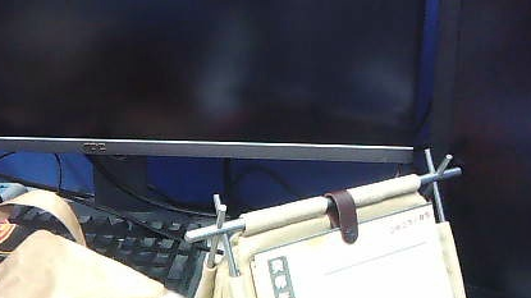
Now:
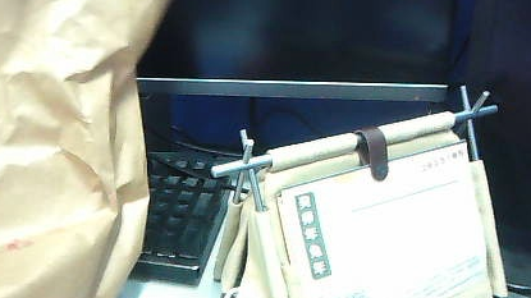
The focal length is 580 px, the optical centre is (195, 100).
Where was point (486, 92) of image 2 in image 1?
[449, 155]
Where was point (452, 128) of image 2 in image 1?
[418, 190]
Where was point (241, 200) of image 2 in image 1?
[215, 264]
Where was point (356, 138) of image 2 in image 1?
[326, 201]
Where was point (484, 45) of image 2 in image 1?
[445, 110]
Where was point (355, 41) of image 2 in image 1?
[324, 105]
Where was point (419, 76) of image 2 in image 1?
[386, 138]
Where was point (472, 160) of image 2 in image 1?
[439, 222]
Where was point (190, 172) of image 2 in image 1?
[165, 233]
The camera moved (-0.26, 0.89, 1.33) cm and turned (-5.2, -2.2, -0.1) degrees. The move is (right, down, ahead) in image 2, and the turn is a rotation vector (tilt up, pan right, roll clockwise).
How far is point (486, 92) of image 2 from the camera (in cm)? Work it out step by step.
Match in image 1: (449, 155)
Lens distortion: small
With the camera's turn undone = (449, 155) rotated by (5.2, 2.2, 0.1) degrees = (475, 103)
Parallax in x = 475 - 486 = -11 px
Pixels from centre = 475 - 195 = 280 px
Depth = (focal length * move right - pixels from centre * move ahead) / parallax = (580 * (-0.26) - 280 * 1.33) / (-11) = (-150.8 - 372.4) / (-11) = -523.2 / (-11) = 47.6 cm
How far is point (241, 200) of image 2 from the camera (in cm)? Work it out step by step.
Match in image 1: (215, 264)
Lens distortion: small
With the camera's turn undone = (215, 264) rotated by (5.2, 2.2, 0.1) degrees = (236, 209)
Parallax in y = 209 - 200 = 9 px, too small to triangulate
Depth ≈ 42.7 cm
